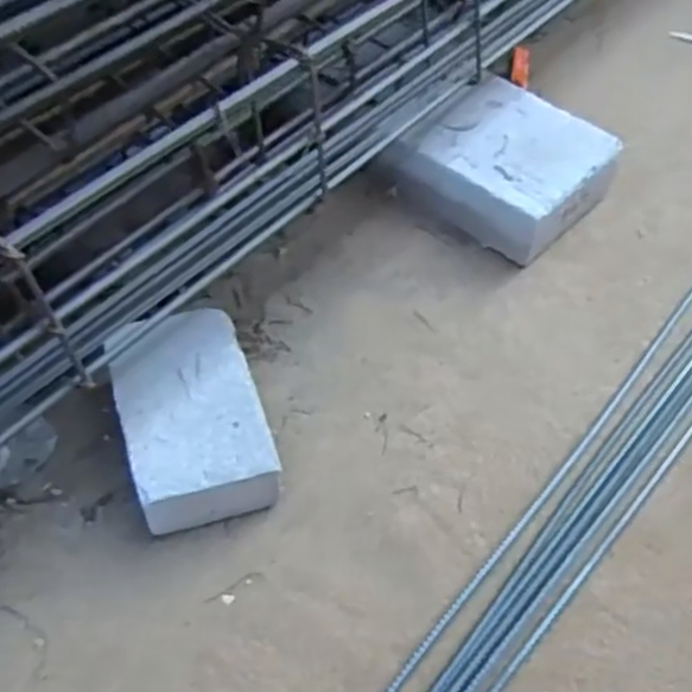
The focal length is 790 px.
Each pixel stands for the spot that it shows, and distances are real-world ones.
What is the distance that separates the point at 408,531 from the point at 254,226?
32.2cm

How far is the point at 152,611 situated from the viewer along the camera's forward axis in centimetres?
67.2

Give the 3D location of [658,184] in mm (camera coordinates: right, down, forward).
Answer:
(416, -212, 1066)

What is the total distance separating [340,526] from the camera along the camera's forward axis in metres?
0.739

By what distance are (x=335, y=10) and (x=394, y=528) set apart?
0.568 m

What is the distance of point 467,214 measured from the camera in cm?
96.6

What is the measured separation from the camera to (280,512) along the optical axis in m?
0.745

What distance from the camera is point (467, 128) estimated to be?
990mm

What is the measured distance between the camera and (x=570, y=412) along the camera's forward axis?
82.7 cm

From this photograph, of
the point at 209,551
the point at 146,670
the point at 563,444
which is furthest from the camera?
the point at 563,444

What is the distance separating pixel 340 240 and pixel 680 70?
630 mm

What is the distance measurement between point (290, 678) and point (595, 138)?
2.376ft

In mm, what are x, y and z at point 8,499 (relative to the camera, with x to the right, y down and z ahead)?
(-312, 143, 736)

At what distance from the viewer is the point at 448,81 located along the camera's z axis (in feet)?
2.949

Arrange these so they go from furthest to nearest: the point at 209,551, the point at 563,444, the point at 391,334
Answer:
the point at 391,334 > the point at 563,444 > the point at 209,551

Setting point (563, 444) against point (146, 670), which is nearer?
point (146, 670)

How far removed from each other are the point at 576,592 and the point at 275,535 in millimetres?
282

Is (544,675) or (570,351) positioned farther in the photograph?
(570,351)

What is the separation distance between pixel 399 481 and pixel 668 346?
1.159ft

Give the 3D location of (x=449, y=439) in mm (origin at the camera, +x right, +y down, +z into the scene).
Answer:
(106, 97, 801)

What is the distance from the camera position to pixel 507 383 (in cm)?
84.7

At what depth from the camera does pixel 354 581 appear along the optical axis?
2.308 ft

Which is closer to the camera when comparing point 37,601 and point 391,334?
point 37,601
